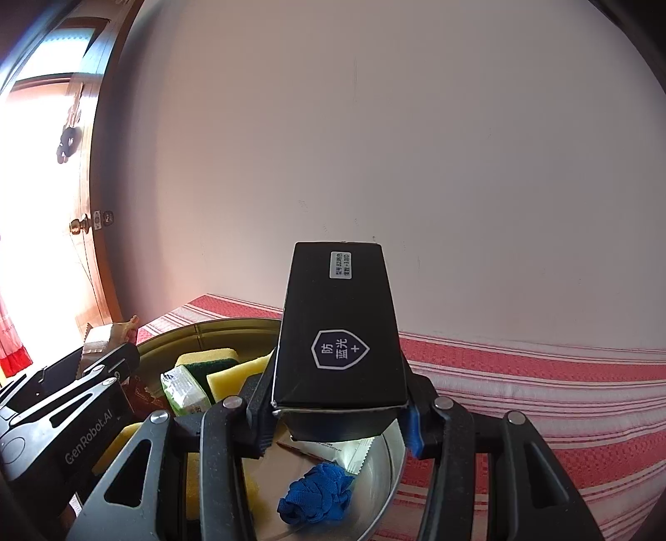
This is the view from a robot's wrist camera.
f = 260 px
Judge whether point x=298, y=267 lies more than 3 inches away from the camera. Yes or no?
Yes.
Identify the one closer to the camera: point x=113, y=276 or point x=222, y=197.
Looking at point x=113, y=276 and point x=222, y=197, what sits nearer the lens is point x=222, y=197.
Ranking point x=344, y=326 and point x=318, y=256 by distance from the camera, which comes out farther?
Of point x=344, y=326 and point x=318, y=256, the more distant from the viewpoint is point x=318, y=256.
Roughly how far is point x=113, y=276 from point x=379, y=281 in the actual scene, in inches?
Between point x=113, y=276 and point x=379, y=281, the distance is 41 inches.
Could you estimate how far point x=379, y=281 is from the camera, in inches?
From where the picture was taken, point x=379, y=281 is about 5 inches away.
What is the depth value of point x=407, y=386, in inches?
The camera is separated from point x=407, y=386 by 4 inches.
